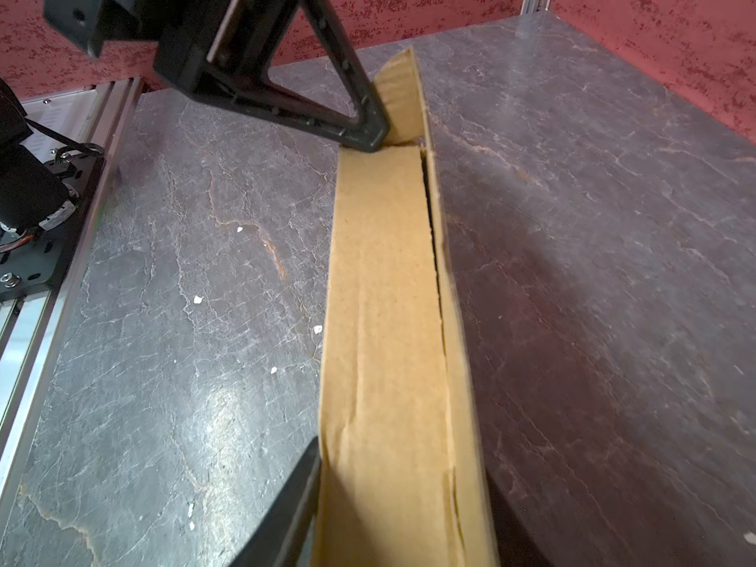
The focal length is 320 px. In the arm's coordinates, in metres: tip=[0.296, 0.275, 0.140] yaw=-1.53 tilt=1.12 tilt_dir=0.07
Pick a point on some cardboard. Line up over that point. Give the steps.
Cardboard: at (404, 511)
Where the gripper would land: (380, 457)
Offset right in the image: about 0.006 m
Offset up in the image: about -0.013 m
Image right, in the arm's axes = (cos(yaw), sin(yaw)) = (cos(-1.53), sin(-1.53)) = (0.041, -0.999)
Image up, in the arm's axes = (-sin(yaw), cos(yaw)) = (0.999, 0.041)
Move = offset right * image right + offset up * image up = 0.006 * (0.041, -0.999) + (-0.013) * (0.999, 0.041) = (-0.013, -0.007) m
Goal = tip + move = (0.296, 0.275) + (-0.013, -0.007) = (0.283, 0.268) m
Distance to move = sqrt((-0.013)^2 + (-0.007)^2) = 0.015 m
Lined up before the move (within 0.02 m)? 0.015 < 0.02, so yes
